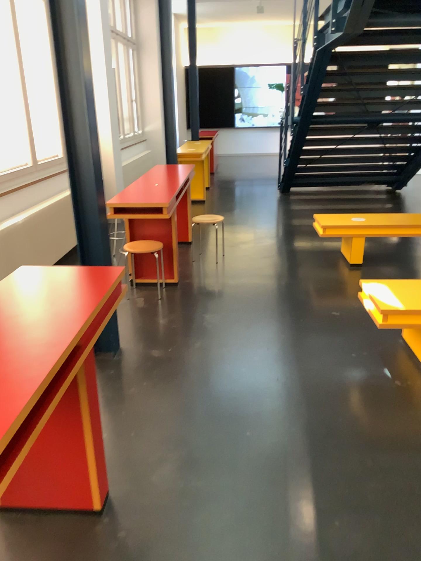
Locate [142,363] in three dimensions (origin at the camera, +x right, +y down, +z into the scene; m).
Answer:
(-0.44, 0.59, 3.08)

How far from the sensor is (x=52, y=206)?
470cm

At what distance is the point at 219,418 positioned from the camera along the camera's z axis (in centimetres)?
252

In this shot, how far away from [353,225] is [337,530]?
3.39 meters

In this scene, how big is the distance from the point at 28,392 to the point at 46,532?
0.96 metres

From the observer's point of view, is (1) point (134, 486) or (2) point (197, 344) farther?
(2) point (197, 344)

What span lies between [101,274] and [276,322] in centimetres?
186

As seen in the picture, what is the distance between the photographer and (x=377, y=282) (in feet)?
10.1

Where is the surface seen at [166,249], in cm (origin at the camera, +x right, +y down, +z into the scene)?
(-40, -23, 432)

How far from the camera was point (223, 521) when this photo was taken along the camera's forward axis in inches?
74.3

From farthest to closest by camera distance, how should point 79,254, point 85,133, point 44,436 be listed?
point 79,254 > point 85,133 > point 44,436

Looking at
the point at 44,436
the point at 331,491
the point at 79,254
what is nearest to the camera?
the point at 44,436

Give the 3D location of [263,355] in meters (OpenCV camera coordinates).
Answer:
(0.36, 0.54, 3.14)

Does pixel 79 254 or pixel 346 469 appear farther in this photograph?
pixel 79 254

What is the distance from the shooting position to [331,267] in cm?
474

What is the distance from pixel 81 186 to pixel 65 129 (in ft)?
1.10

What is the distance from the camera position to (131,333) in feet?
11.4

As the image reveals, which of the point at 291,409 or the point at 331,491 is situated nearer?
the point at 331,491

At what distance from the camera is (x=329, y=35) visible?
390 centimetres

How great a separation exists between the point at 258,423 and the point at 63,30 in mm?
2371

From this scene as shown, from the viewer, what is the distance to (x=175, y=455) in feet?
7.41

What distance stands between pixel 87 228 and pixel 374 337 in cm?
212

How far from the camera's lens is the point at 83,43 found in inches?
102
